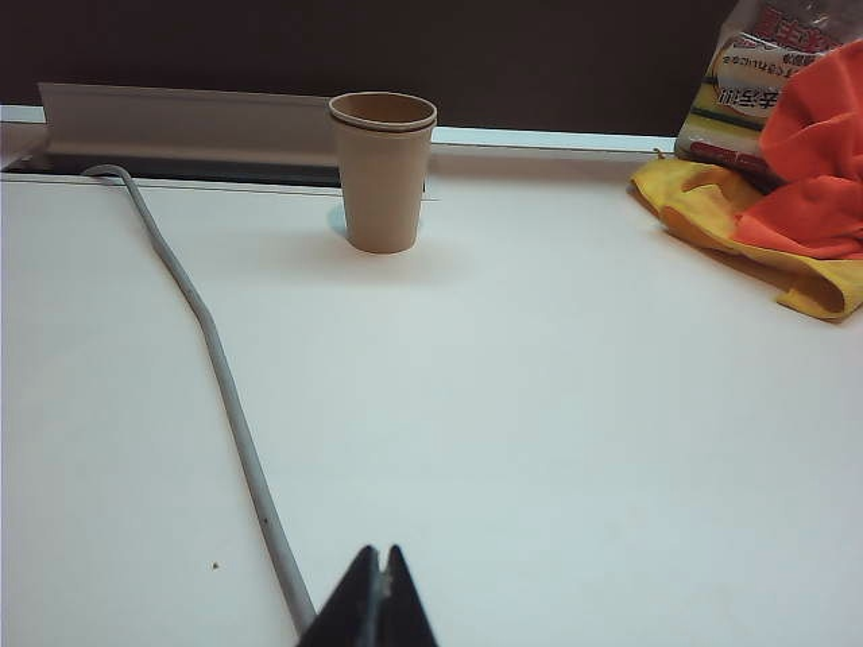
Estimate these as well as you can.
Question: I'd like to know the width of the tall beige paper cup.
Answer: around 6.0 centimetres

Question: wondering how long the tall beige paper cup is
Answer: around 11.6 centimetres

